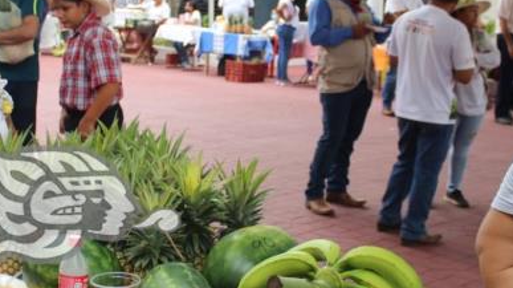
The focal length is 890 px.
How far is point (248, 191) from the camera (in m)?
3.068
